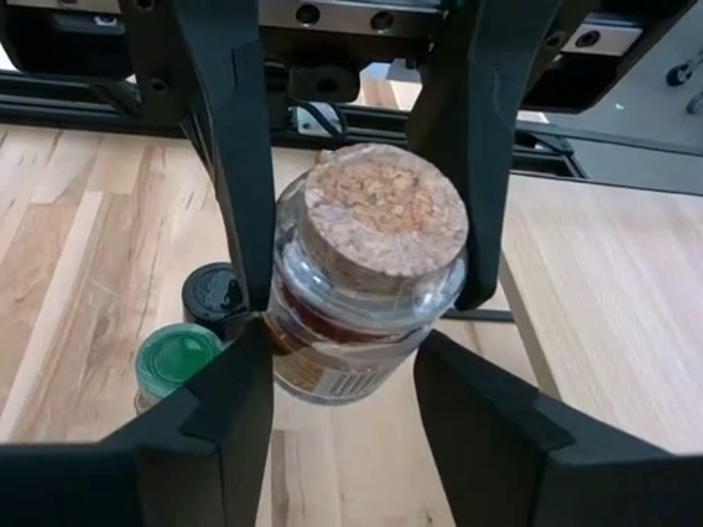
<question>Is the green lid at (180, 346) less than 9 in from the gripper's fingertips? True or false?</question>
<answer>True</answer>
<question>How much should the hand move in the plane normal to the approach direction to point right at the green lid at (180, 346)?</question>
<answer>2.9 in to the left, then 2.6 in down</answer>
